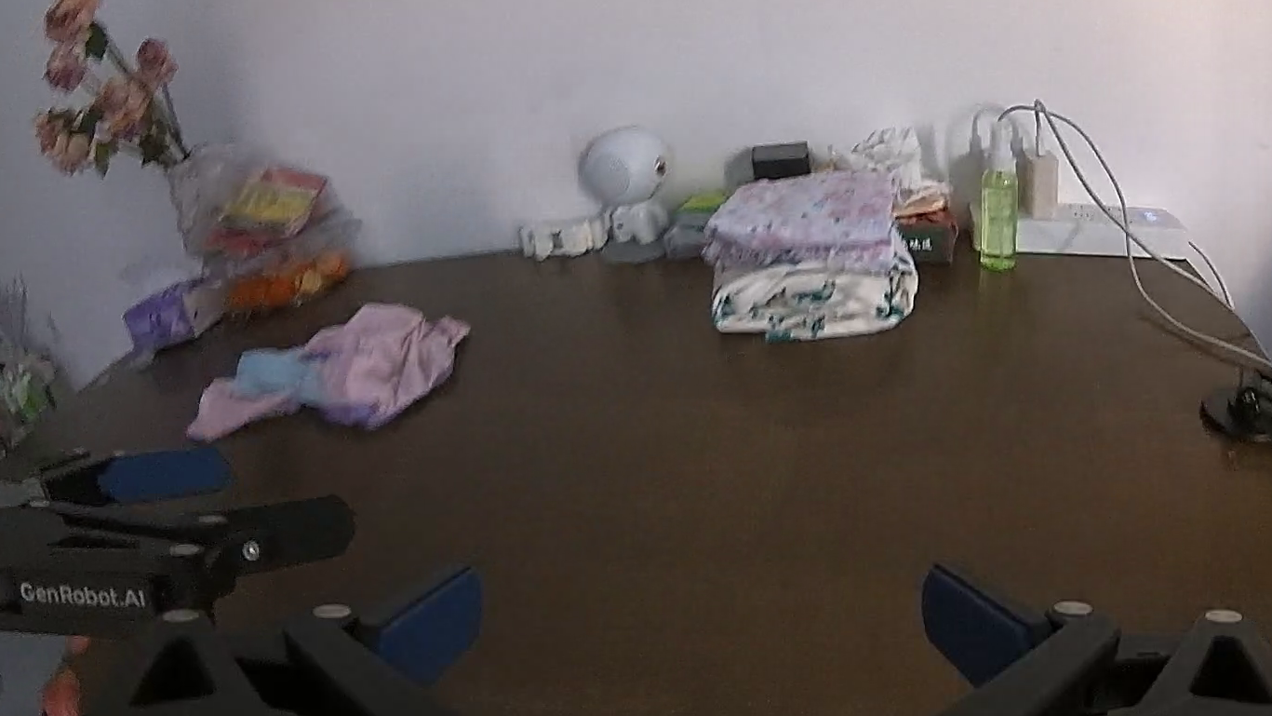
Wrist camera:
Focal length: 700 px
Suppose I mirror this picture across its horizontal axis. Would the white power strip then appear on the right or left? right
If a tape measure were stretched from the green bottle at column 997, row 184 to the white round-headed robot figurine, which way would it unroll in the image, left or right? left
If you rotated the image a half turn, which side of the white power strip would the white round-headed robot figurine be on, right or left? right
